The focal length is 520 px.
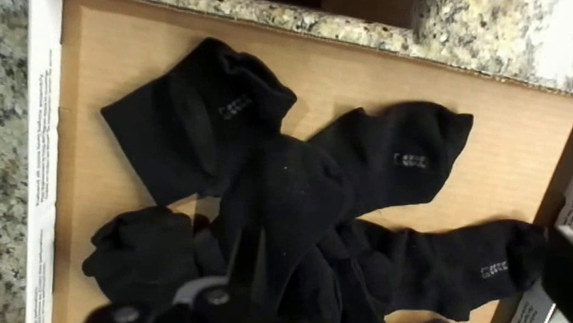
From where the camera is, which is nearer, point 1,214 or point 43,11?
point 43,11

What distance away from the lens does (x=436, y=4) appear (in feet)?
1.176

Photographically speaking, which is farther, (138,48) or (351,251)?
(351,251)

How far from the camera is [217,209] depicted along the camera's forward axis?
1.289ft

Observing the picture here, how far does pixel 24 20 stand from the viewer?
34.8 centimetres

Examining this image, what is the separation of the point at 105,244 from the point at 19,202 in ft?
0.228

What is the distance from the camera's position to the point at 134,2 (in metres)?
0.348

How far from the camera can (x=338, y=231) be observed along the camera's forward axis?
15.70 inches

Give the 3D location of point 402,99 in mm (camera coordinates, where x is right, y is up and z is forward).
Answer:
(84, 45, 377)

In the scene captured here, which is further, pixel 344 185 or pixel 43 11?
pixel 344 185

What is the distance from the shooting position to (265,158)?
37.5 cm

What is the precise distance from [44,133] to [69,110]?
2.3 centimetres

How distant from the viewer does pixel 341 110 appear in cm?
37.6

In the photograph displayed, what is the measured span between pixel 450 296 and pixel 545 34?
0.721 feet

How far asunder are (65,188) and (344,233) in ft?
0.685

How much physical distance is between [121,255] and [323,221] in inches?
5.75

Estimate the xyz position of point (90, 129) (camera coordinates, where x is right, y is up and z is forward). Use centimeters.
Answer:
(-13.6, 2.2, 37.2)

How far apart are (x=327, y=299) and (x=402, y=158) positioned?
120 millimetres

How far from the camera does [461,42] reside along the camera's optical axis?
1.210ft

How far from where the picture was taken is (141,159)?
37.2cm

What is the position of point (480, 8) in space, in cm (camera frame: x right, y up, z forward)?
(13.5, 10.6, 36.2)
